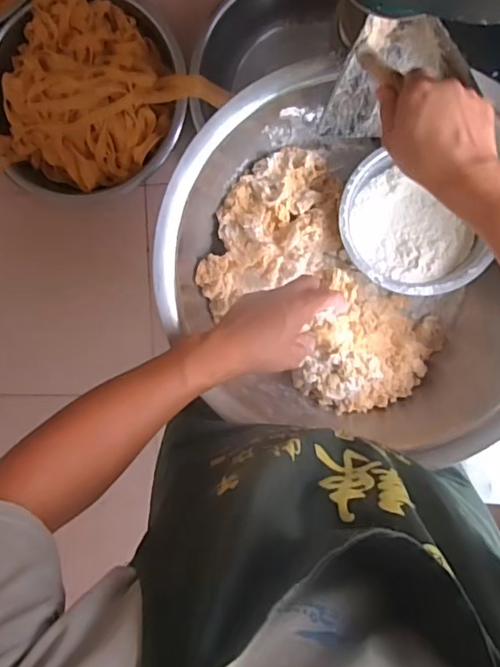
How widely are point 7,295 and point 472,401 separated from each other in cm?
121.8

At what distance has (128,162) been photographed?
1296 millimetres

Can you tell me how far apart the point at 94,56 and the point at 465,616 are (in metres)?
1.309

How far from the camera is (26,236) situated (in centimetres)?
138.7

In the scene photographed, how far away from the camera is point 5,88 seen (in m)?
1.203

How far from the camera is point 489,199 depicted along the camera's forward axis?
418 millimetres

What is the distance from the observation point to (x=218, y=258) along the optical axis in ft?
2.220

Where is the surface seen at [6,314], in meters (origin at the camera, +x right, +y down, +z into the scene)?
(-0.688, -0.055, 1.454)

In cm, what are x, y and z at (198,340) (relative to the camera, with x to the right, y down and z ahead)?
(-5.0, 0.5, 50.5)

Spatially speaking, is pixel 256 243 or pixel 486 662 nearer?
pixel 486 662

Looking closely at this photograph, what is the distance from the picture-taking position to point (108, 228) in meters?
1.350

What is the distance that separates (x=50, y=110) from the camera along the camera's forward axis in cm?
117.8

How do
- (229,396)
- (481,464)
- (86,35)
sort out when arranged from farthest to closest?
(86,35) → (481,464) → (229,396)

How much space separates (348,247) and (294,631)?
454 millimetres

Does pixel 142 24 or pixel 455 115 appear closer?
pixel 455 115

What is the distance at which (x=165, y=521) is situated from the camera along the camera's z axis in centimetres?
43.8

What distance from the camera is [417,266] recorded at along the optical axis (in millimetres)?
682

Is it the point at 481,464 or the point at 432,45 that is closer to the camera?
the point at 432,45

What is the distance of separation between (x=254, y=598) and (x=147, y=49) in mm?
1299

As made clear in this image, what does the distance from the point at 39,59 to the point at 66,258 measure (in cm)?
51.1

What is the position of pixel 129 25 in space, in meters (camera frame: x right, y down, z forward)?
(-0.300, -0.771, 1.229)

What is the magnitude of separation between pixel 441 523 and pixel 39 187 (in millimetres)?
1261

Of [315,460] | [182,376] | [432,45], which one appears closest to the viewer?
[315,460]
